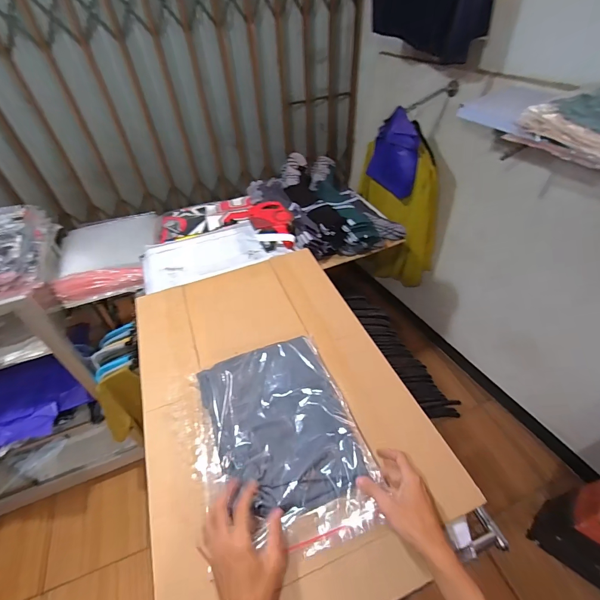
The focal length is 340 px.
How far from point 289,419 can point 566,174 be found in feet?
4.184

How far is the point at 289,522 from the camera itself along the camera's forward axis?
0.525 m

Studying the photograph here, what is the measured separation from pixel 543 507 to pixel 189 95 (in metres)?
2.483

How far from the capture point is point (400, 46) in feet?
5.377

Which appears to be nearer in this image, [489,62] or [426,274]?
[489,62]

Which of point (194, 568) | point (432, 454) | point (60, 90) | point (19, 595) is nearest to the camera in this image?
point (194, 568)

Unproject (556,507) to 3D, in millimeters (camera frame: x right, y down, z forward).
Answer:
(946, 764, 1253)

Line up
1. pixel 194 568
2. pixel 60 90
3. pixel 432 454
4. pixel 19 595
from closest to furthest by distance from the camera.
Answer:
pixel 194 568 < pixel 432 454 < pixel 19 595 < pixel 60 90

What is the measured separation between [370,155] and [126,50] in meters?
1.256

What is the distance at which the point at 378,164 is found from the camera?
157.6 centimetres

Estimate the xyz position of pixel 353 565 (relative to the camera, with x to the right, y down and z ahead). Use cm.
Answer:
(7.8, 38.6, 49.5)

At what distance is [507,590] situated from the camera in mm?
1190

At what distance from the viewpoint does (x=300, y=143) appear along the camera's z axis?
6.991 feet

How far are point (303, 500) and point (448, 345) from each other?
150.6 cm

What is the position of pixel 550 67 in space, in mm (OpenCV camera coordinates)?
(894, -833, 1216)

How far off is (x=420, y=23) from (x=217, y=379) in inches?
58.66

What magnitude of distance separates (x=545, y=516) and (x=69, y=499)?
6.250 feet

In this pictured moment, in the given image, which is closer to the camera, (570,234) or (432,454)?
(432,454)

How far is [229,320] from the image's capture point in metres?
0.864

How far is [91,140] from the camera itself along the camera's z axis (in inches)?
70.68

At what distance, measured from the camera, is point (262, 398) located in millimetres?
657

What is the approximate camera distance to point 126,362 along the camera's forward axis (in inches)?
43.37

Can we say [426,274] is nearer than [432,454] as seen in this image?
No
